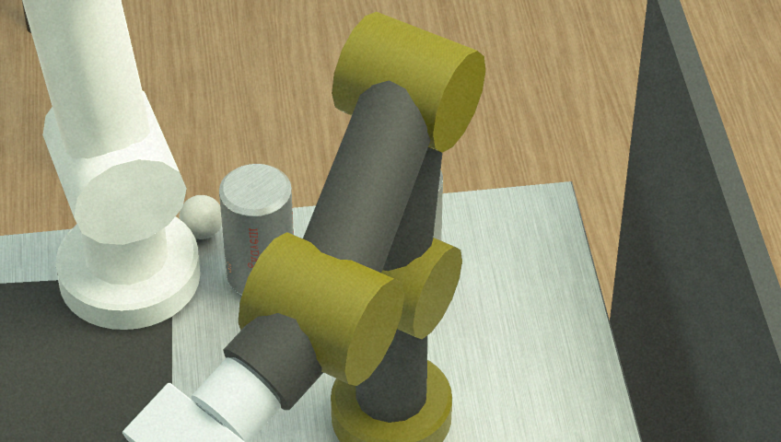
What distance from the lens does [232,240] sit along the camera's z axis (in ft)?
6.184

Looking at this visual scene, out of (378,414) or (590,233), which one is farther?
(590,233)

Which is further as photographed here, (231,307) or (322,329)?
(231,307)

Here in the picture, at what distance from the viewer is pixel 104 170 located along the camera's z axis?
5.787 ft

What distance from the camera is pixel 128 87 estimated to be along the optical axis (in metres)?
1.740

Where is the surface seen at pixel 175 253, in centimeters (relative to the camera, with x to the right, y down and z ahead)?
(-20.2, 3.1, 192.7)

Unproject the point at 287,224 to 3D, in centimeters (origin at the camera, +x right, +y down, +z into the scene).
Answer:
(-9.4, 0.3, 188.2)

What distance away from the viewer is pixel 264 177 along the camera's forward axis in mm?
1876

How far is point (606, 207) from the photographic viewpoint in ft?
9.945

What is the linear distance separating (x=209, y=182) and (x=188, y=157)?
0.208 ft

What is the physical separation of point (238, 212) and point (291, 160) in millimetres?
1252

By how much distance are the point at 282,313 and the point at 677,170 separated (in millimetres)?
540

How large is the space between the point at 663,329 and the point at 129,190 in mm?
535

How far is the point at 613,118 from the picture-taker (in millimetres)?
3162

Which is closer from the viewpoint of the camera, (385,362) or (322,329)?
(322,329)

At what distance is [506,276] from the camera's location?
1.956 meters

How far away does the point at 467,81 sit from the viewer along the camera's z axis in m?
1.554
